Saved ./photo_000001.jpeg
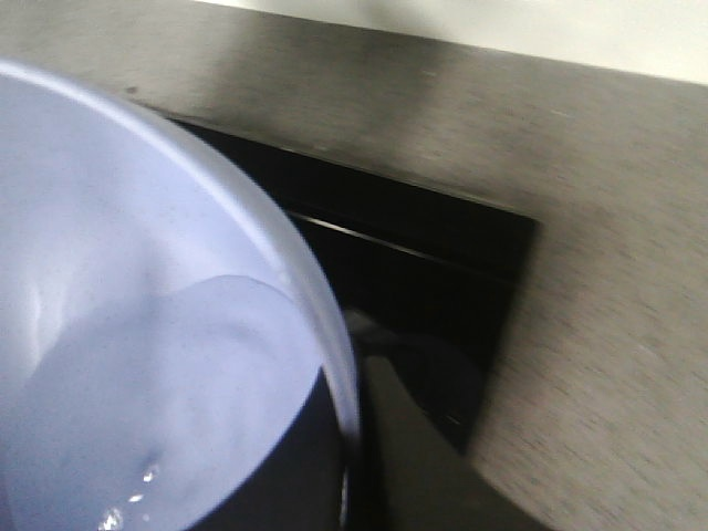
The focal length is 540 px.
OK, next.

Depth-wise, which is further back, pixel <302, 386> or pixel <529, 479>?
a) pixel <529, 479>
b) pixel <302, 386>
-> a)
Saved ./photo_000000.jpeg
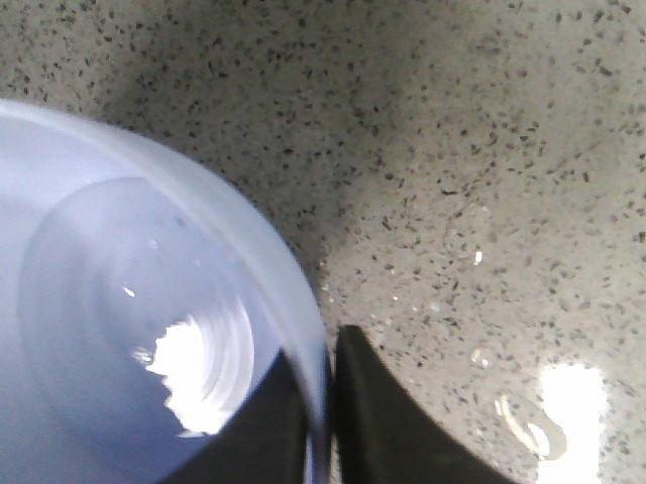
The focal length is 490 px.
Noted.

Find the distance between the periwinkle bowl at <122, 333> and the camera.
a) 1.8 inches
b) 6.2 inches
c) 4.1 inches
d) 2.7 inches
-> b)
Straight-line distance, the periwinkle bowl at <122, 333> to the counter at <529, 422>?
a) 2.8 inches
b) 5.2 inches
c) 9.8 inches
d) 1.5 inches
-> b)
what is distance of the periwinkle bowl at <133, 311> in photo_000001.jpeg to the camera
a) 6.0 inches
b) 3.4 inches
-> a)
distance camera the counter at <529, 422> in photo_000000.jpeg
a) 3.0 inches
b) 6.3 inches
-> b)
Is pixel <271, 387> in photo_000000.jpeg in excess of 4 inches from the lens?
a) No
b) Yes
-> a)
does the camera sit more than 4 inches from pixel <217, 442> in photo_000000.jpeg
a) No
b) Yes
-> a)
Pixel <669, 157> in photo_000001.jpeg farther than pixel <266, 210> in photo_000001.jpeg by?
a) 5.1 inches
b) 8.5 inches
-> b)
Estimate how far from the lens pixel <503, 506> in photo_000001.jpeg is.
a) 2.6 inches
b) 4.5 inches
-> a)
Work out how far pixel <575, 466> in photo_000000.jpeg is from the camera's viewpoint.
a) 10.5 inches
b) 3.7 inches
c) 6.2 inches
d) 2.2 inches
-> c)
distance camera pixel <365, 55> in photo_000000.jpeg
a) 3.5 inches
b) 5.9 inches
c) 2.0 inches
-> b)
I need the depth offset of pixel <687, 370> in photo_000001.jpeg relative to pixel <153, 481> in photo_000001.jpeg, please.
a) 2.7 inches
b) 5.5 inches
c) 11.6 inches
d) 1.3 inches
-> b)
